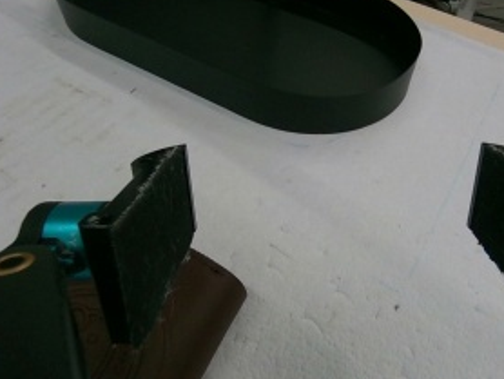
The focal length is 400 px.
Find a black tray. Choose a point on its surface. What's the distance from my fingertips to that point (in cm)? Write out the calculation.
Where the fingertips would meet: at (331, 213), depth ~ 11.2 cm
Black tray: at (285, 44), depth ~ 30.8 cm
Forward = object depth - fingertip depth = 30.8 - 11.2 = 19.6 cm
Right of the fingertips ~ -2.0 cm
Down from the fingertips ~ -12.0 cm
Total distance = sqrt(forward**2 + right**2 + down**2) = sqrt(19.6**2 + (-2.0)**2 + (-12.0)**2) = 23.1 cm
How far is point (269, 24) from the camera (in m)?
0.326
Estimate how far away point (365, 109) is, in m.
0.240
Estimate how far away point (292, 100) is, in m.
0.228
